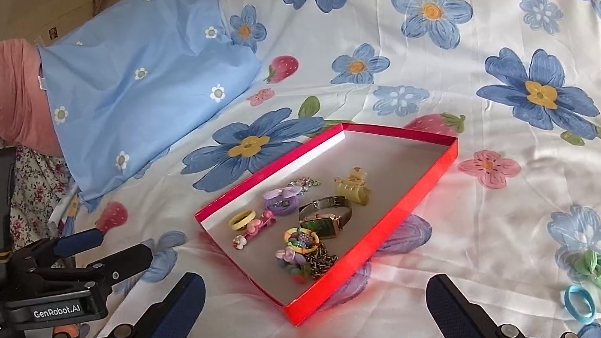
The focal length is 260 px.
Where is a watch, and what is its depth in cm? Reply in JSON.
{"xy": [326, 226], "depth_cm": 25.2}
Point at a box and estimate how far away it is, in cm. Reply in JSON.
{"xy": [403, 162], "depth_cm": 33.1}
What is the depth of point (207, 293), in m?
0.206
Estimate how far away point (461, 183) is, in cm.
26.9
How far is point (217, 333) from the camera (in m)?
0.172
